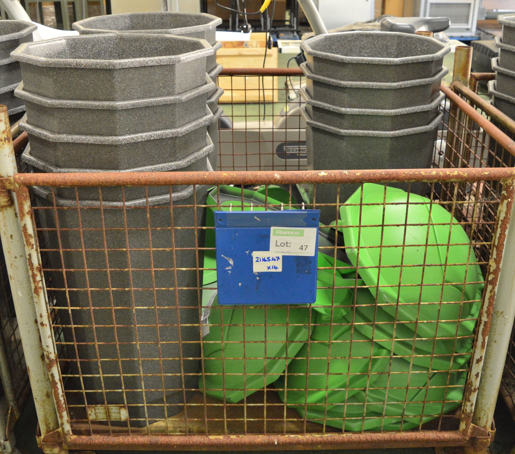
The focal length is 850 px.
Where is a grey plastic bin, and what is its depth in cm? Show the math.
Position in the image: (128, 299)
Edges: (110, 203), (153, 421)
Size in the image = sqrt((153 - 110)^2 + (421 - 203)^2) = 222 px
Real size: about 55.9 cm
Distance = focal length * real size / size in the image = 850 * 55.9 / 222 = 214.0 cm
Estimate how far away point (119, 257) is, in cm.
207.5
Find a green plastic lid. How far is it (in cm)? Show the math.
Position in the image: (367, 381)
Edges: (288, 367), (461, 397)
Size in the image = sqrt((461 - 288)^2 + (397 - 367)^2) = 176 px
Real size: about 46.6 cm
Distance = focal length * real size / size in the image = 850 * 46.6 / 176 = 225.1 cm
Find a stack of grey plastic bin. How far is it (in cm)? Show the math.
Position in the image: (122, 135)
Edges: (107, 36), (138, 422)
Size in the image = sqrt((138 - 107)^2 + (422 - 36)^2) = 387 px
Real size: about 93.6 cm
Distance = focal length * real size / size in the image = 850 * 93.6 / 387 = 205.6 cm
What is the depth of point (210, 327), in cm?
226.9
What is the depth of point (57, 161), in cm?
201.4
